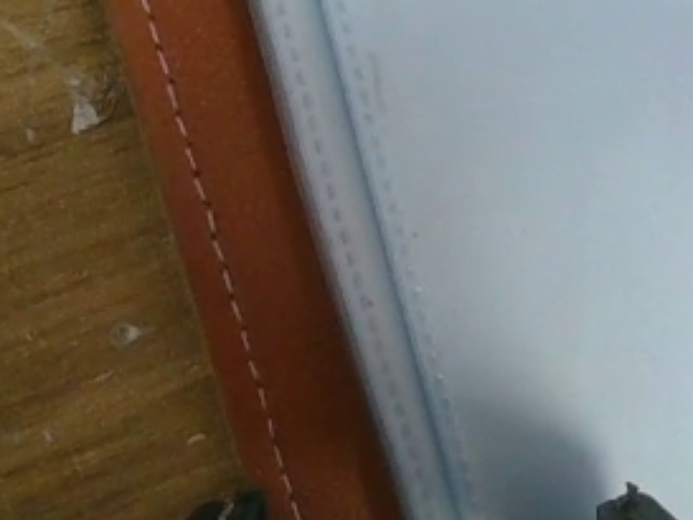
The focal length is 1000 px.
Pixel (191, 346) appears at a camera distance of 10 centimeters.
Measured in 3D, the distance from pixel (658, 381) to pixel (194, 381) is 5 centimeters.
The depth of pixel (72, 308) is 10 centimeters.
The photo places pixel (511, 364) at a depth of 9 centimeters.
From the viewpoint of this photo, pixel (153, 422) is 10 centimeters away.
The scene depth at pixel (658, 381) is 10 centimeters.
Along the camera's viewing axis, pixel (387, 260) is 9 centimeters out.
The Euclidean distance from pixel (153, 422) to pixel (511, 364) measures 3 centimeters.
